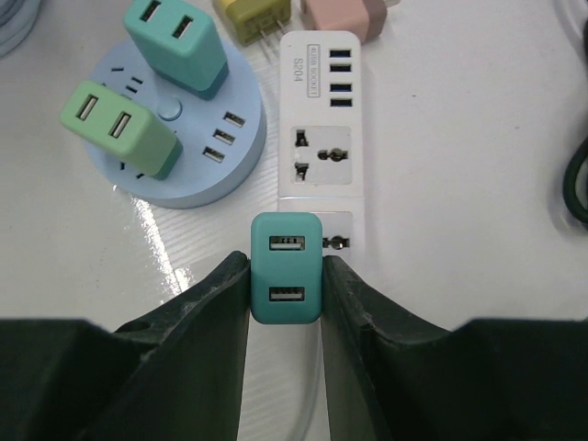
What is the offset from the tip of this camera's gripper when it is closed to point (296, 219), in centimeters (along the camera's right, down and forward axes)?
(0.4, -1.8, -2.0)

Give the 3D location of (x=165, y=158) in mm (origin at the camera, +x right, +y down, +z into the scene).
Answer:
(-66, -31, 188)

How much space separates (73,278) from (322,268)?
175mm

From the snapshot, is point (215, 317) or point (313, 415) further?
point (313, 415)

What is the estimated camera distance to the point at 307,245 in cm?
12.8

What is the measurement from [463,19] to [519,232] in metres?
0.151

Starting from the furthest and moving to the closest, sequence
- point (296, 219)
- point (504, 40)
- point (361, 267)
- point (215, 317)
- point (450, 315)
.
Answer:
point (504, 40)
point (450, 315)
point (361, 267)
point (296, 219)
point (215, 317)

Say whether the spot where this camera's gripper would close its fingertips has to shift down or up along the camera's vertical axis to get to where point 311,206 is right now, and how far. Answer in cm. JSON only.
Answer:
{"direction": "up", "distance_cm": 2.5}

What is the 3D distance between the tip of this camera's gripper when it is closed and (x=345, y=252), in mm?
57

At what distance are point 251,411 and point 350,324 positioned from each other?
0.163 metres

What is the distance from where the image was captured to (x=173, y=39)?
0.541 feet

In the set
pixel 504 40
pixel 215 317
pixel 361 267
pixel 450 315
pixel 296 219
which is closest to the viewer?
pixel 215 317

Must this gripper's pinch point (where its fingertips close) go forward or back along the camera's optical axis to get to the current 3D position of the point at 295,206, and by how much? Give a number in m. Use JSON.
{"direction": "forward", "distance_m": 0.050}

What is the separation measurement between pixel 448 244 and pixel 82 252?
0.759 ft

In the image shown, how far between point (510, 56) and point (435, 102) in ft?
0.209

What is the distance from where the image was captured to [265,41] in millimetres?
233

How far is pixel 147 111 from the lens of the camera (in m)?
0.160

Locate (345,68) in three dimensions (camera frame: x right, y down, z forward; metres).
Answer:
(0.032, -0.087, 0.211)

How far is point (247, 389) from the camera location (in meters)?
0.215

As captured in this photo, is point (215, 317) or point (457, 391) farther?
point (215, 317)

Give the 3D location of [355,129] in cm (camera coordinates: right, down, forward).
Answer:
(3.6, -5.0, 20.5)

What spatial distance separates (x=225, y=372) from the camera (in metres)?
0.097

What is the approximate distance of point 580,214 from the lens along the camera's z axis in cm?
20.9

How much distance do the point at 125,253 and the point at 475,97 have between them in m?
0.251

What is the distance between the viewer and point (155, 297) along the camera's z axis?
222 mm

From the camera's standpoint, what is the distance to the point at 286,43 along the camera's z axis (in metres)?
0.212

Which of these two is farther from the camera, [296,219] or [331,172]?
[331,172]
